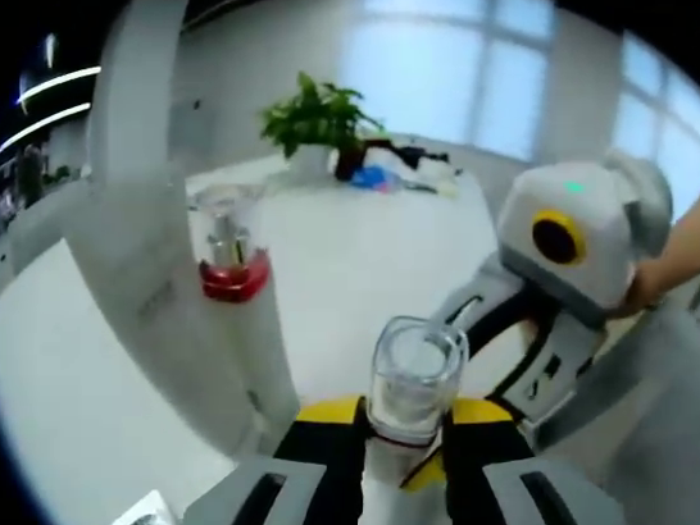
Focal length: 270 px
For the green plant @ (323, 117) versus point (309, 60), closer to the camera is the green plant @ (323, 117).
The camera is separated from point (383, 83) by 182 centimetres.
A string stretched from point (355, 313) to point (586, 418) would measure 27 centimetres.
